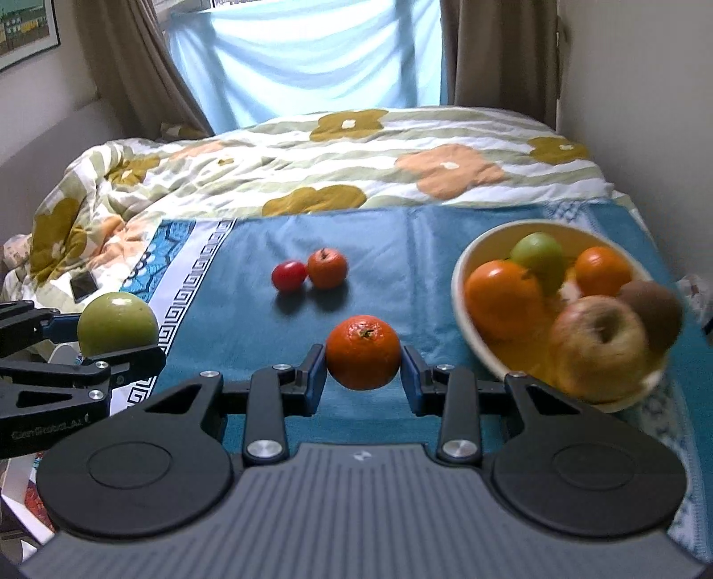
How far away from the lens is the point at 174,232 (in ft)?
1.357

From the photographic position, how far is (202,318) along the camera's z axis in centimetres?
29.9

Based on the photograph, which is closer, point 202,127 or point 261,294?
point 261,294

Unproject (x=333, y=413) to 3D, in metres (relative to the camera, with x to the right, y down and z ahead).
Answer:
(-0.020, 0.099, 0.220)

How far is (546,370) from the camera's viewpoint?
0.214m

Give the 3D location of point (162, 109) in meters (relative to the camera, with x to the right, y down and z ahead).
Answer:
(-1.051, -0.869, 1.376)

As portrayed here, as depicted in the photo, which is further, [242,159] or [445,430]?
[242,159]

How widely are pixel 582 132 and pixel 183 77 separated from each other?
1.879m

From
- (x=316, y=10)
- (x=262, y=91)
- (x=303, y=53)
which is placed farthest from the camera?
(x=262, y=91)

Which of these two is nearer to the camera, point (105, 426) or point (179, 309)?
point (105, 426)

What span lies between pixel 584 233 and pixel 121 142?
168.6cm

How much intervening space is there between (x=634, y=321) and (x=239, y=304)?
0.330 m

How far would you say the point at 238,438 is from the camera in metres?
0.208

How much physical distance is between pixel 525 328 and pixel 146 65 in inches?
72.56

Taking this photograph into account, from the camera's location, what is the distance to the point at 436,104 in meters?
1.460

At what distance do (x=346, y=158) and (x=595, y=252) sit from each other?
79.2cm

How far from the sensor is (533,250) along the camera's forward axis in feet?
0.799

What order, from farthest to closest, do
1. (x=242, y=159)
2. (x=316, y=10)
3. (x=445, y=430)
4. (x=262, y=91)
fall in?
(x=262, y=91)
(x=316, y=10)
(x=242, y=159)
(x=445, y=430)

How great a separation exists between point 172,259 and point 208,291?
9.8 cm

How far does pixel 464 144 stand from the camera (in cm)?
92.4

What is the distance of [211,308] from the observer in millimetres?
308

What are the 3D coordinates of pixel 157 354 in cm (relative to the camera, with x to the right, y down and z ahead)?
(-10.7, 4.3, 14.8)

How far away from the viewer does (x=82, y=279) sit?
689 mm
